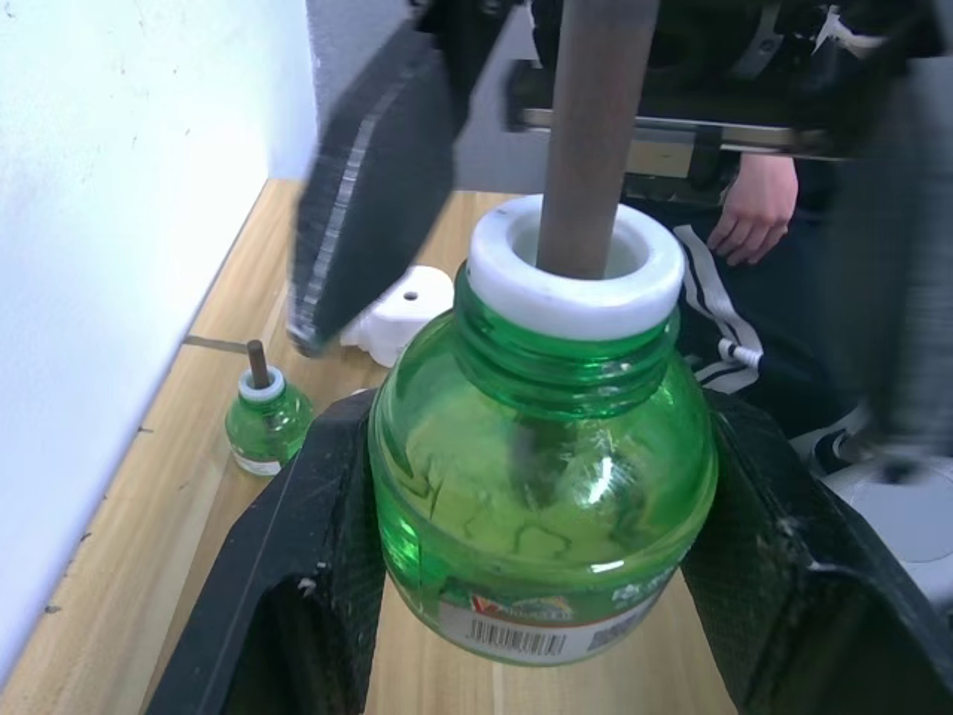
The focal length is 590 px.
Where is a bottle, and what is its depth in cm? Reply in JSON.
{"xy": [541, 440], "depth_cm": 6.1}
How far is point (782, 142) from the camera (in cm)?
10.6
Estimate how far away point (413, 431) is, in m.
0.065
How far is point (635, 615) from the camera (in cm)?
7.4
